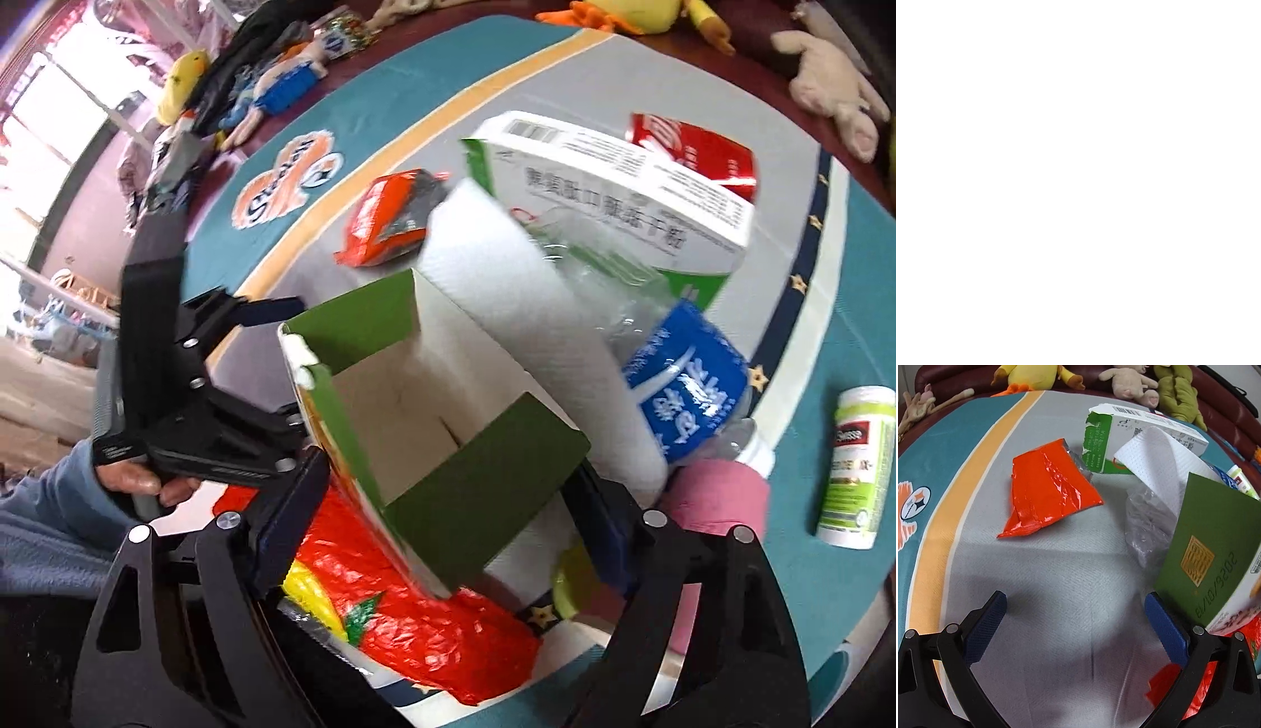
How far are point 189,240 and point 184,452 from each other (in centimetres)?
53.4

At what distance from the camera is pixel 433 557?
0.243 ft

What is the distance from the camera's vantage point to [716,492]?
0.09 m

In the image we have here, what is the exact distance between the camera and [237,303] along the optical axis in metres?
0.21

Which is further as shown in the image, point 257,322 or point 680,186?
point 257,322

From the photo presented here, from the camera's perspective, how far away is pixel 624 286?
0.441 feet

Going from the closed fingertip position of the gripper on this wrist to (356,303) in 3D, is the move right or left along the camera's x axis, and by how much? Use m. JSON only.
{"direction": "left", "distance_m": 0.034}

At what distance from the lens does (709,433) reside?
0.318 feet

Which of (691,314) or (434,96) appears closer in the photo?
(691,314)

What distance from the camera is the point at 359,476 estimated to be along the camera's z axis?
80 mm

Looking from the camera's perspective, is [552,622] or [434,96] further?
[434,96]

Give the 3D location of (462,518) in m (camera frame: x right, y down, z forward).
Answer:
(0.005, 0.039, 0.079)

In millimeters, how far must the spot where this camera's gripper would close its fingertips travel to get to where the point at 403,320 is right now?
57

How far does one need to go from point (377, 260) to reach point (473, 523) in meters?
0.17

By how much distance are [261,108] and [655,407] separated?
0.84 m

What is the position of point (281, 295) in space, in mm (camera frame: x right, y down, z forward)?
(-140, -56, 272)

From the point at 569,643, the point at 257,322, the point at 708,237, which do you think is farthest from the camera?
the point at 257,322

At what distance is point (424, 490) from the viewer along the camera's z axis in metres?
0.08

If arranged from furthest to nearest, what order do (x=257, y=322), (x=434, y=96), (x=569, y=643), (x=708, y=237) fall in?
(x=434, y=96), (x=257, y=322), (x=569, y=643), (x=708, y=237)

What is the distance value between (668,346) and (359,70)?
708 mm

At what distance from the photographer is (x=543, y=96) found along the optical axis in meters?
0.26

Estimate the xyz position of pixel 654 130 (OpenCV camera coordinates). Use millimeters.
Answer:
(130, -141, 146)

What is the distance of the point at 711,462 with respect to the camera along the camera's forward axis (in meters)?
0.10

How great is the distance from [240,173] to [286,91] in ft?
0.88

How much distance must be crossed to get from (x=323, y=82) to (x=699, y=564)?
0.83 meters

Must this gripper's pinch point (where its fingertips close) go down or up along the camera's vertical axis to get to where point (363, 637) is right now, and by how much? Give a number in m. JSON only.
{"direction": "down", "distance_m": 0.104}

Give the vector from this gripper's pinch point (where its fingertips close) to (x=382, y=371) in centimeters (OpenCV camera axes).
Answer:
(-2.7, -3.2, 1.7)
